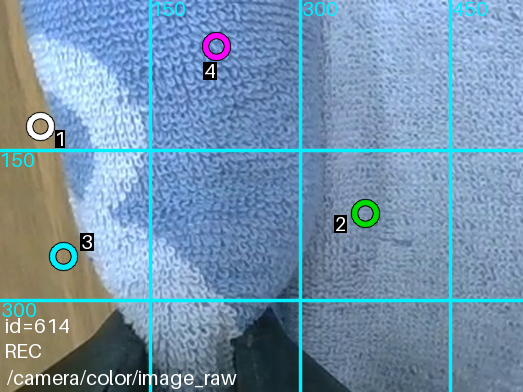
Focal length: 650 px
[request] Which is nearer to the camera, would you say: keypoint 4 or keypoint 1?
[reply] Keypoint 4
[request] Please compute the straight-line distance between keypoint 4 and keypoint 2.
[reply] 57 millimeters
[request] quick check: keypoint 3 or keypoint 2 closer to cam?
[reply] Keypoint 2
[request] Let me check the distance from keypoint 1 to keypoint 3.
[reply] 37 millimeters
